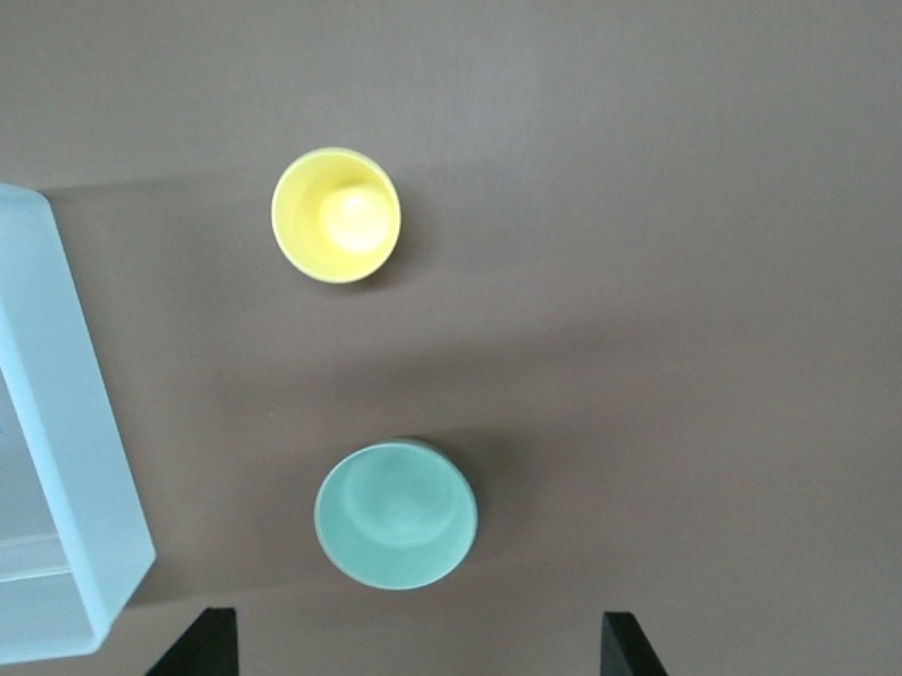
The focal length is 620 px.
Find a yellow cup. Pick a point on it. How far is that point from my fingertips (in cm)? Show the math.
Where the fingertips would meet: at (422, 621), depth: about 16.4 cm
Yellow cup: at (334, 198), depth: about 43.1 cm
Ahead = object depth - fingertip depth = 43.1 - 16.4 = 26.7 cm
Right of the fingertips: about -7.8 cm
Down from the fingertips: about -19.6 cm
Distance = sqrt(ahead^2 + right^2 + down^2) = sqrt(26.7^2 + (-7.8)^2 + (-19.6)^2) = 34.0 cm
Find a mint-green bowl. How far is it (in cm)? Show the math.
Location: (395, 508)
Edge pixels: (341, 462), (451, 572)
Size in pixels = sqrt((451 - 341)^2 + (572 - 462)^2) = 156 px
Physical size: about 12.5 cm
Distance = focal length * physical size / size in pixels = 620 * 12.5 / 156 = 49.7 cm
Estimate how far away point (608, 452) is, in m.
0.501
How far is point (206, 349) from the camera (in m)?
0.472
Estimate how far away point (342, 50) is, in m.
0.414
